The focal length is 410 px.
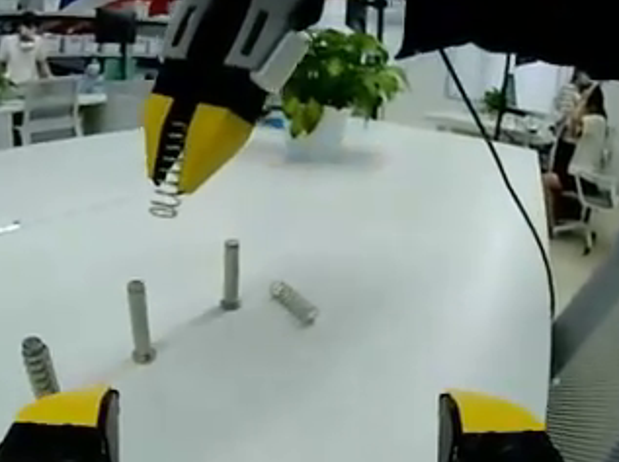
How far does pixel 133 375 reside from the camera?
241 millimetres

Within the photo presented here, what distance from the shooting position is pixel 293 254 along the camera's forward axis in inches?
17.71

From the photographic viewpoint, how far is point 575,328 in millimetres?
313

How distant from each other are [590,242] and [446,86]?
10.536ft

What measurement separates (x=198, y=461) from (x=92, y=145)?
994 mm

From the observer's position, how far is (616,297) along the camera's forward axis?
0.28 meters

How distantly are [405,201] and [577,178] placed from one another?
2631 mm

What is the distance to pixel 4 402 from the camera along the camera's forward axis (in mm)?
188

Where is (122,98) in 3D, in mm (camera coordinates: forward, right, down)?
(2249, -1145, -805)

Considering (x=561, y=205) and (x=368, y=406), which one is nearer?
(x=368, y=406)

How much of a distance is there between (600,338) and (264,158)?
0.79 meters

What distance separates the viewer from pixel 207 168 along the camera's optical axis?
0.20 metres

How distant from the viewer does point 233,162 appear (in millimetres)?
858

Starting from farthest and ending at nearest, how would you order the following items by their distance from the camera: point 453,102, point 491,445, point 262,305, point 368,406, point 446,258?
point 453,102 > point 446,258 > point 262,305 > point 368,406 > point 491,445

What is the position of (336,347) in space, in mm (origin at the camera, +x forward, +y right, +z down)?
(298, 21, 87)

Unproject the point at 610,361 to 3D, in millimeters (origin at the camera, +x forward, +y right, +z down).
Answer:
(237, 225, 101)

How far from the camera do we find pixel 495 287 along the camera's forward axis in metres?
0.41

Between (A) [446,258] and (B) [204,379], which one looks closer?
(B) [204,379]

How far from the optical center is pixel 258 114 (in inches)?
7.74

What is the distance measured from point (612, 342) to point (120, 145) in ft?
3.61

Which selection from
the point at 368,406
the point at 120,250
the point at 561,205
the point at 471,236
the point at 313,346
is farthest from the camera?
the point at 561,205

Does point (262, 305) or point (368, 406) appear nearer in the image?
point (368, 406)

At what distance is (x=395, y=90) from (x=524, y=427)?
93.2 cm
